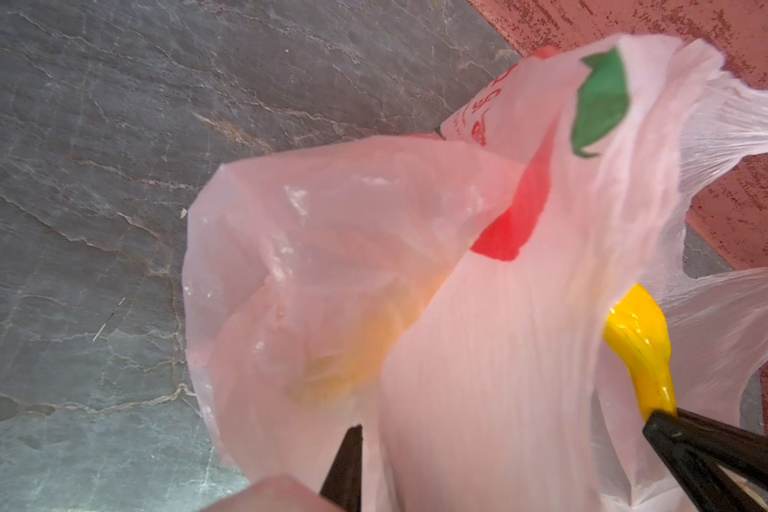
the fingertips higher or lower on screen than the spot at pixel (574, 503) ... higher
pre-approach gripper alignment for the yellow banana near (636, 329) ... 4.5 inches to the right / 0.2 inches up
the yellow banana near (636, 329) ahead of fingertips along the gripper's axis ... 1.8 inches
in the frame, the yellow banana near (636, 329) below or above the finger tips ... above
